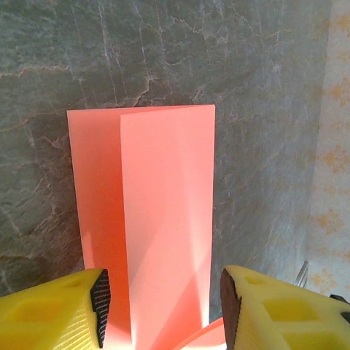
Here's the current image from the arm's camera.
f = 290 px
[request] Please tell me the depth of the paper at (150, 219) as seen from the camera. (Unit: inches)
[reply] 3.9 inches
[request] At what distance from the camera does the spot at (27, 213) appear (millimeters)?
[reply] 83 millimeters
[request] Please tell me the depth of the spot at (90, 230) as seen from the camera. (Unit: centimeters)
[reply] 9.8 centimeters
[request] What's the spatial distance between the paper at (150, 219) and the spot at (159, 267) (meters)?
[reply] 0.023 meters
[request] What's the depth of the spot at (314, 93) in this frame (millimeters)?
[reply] 496 millimeters
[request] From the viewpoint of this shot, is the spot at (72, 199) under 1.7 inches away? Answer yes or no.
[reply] no
